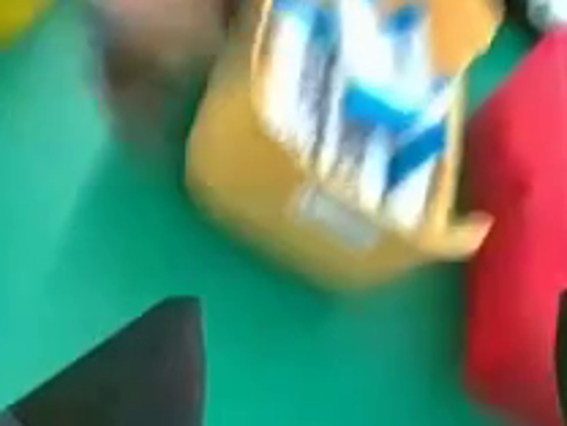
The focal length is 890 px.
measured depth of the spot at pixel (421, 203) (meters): 0.336
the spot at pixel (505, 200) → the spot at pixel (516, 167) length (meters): 0.016
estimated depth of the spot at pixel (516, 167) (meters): 0.381
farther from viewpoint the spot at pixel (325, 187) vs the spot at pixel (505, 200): spot at pixel (505, 200)
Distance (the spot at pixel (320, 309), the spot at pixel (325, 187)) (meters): 0.069
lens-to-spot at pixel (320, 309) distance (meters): 0.330
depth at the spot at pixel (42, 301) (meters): 0.264
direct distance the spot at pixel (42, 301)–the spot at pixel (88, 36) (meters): 0.107
